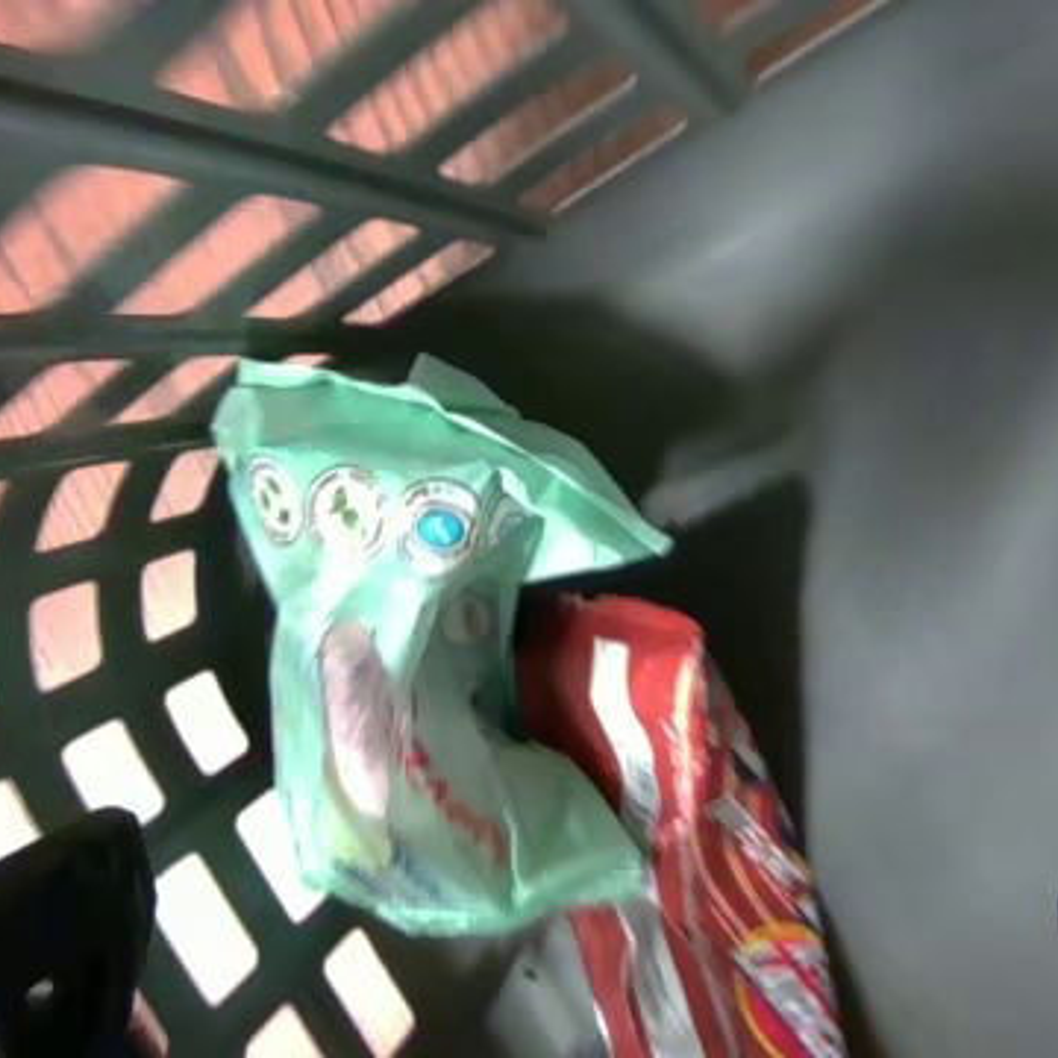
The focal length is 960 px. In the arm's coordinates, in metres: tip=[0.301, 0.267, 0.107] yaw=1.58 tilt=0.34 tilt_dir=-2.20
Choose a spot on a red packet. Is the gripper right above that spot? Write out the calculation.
Red packet: at (700, 953)
Spot straight below the gripper: (698, 652)
Gap right in the picture ~ 0.000 m
Gap up in the picture ~ -0.066 m
Picture right, in the arm's axes = (cos(yaw), sin(yaw)) = (cos(1.58), sin(1.58)) = (-0.009, 1.000)
Picture up, in the arm's axes = (-sin(yaw), cos(yaw)) = (-1.000, -0.009)
Move = gap right * picture right + gap up * picture up = 0.000 * (-0.009, 1.000) + (-0.066) * (-1.000, -0.009) = (0.066, 0.001) m
Goal = tip + move = (0.301, 0.267) + (0.066, 0.001) = (0.367, 0.268) m
Distance to move = sqrt(0.066**2 + 0.001**2) = 0.066 m
Lined up (within 0.02 m)? 0.066 >= 0.02, so no
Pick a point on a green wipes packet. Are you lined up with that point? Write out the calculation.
Green wipes packet: at (421, 501)
Spot straight below the gripper: (698, 652)
Gap right in the picture ~ -0.038 m
Gap up in the picture ~ 0.025 m
Picture right, in the arm's axes = (cos(yaw), sin(yaw)) = (cos(1.58), sin(1.58)) = (-0.009, 1.000)
Picture up, in the arm's axes = (-sin(yaw), cos(yaw)) = (-1.000, -0.009)
Move = gap right * picture right + gap up * picture up = -0.038 * (-0.009, 1.000) + 0.025 * (-1.000, -0.009) = (-0.025, -0.038) m
Goal = tip + move = (0.301, 0.267) + (-0.025, -0.038) = (0.276, 0.229) m
Distance to move = sqrt((-0.025)**2 + (-0.038)**2) = 0.045 m
Lined up (within 0.02 m)? 0.045 >= 0.02, so no
